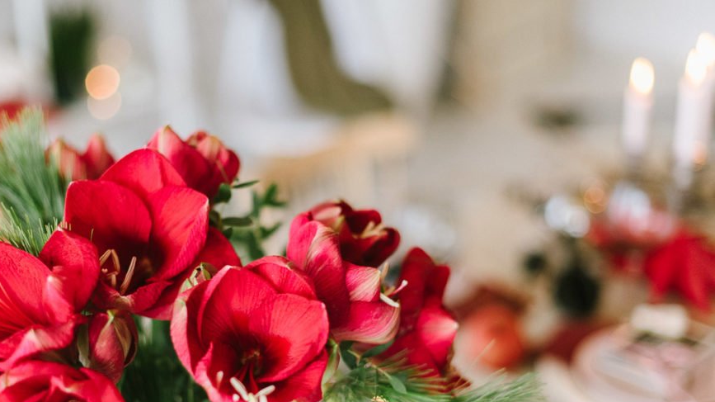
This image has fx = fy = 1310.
What's the distance from my viewpoint to the flower petal seen at (x=321, y=265)? I need it in inches. Return JSON.
Answer: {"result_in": 43}
What's the distance from my viewpoint to the red amaryllis flower seen at (x=12, y=303)? I need it in inches. Return JSON.
Answer: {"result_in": 42}
What's the distance from my viewpoint to the surface at (x=354, y=366)? I need it in inches. Return JSON.
Answer: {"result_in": 46}
What's the distance from my viewpoint to the surface at (x=427, y=372)? I need it in inches. Return JSON.
Answer: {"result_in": 47}
